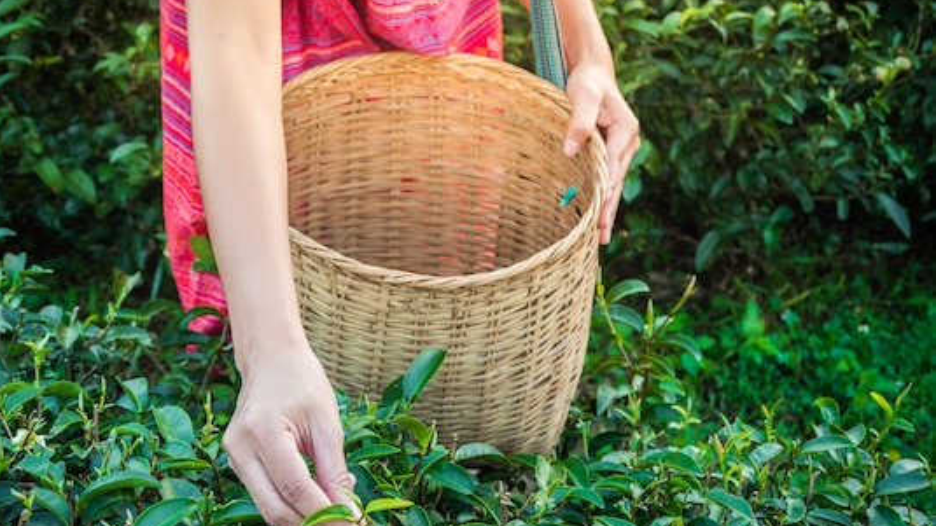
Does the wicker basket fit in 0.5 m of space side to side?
yes
